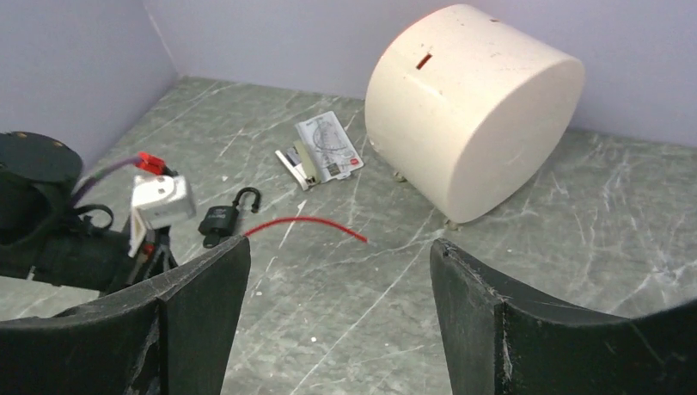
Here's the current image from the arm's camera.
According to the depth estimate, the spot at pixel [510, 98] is 377 mm from the camera.
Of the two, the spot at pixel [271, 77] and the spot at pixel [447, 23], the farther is the spot at pixel [271, 77].
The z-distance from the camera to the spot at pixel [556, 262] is 507 mm.
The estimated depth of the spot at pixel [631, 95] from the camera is 566 mm.
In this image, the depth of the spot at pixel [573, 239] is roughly 523 mm.
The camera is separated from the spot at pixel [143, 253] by 329 mm.
